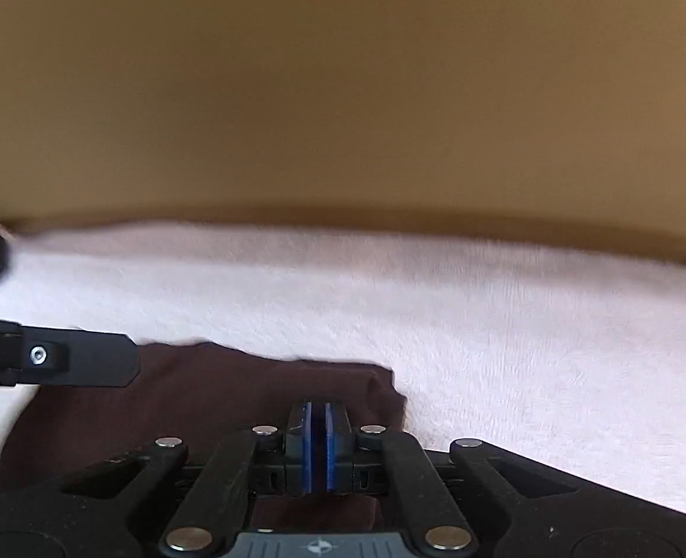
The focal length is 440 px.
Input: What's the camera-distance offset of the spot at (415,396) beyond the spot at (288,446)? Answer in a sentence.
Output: The spot at (415,396) sits 111 millimetres further back.
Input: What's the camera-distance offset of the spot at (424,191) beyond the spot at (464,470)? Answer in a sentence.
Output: The spot at (424,191) sits 172 millimetres further back.
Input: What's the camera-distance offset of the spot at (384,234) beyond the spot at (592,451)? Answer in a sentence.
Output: The spot at (384,234) sits 109 millimetres further back.
